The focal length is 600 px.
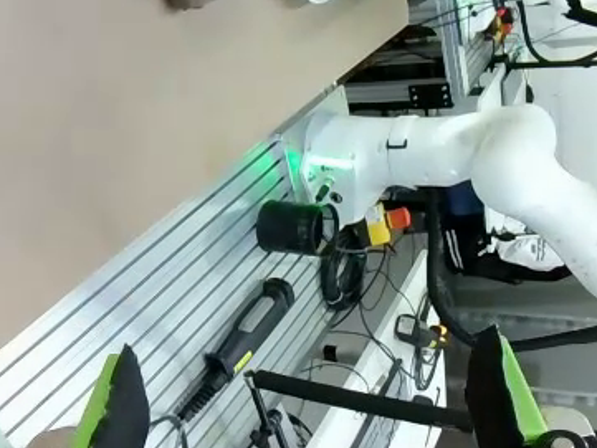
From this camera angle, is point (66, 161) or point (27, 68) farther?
point (66, 161)

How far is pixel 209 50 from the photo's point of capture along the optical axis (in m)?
0.540

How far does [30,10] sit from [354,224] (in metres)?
0.787

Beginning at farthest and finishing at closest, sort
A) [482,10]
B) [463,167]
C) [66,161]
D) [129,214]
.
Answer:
[482,10] → [463,167] → [129,214] → [66,161]

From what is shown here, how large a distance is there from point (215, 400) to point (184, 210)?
0.931 ft

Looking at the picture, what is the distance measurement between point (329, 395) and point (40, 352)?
323 mm

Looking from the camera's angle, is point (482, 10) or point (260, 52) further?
point (482, 10)

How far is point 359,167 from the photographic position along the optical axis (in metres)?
0.952

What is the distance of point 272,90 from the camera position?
640mm

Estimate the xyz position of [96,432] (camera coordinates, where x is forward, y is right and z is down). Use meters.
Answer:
(0.101, -0.036, 0.039)

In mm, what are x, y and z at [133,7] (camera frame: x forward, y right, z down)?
(450, -133, -175)

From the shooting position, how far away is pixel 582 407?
3016 millimetres

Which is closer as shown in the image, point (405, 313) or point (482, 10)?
point (405, 313)

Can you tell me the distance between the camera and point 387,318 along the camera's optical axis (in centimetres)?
114.4

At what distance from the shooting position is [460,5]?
1818mm

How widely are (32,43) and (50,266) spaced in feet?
0.525

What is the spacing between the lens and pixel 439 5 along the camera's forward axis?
1.795 m

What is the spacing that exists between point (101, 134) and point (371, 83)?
6.003 ft

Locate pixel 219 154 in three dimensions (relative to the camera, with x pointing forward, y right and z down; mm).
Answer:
(569, -76, -66)

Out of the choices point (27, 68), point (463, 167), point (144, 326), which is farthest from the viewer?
point (463, 167)

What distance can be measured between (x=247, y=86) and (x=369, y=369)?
658 millimetres

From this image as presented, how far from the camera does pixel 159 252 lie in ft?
2.317

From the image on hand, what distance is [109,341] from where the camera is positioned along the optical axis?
64.6 centimetres
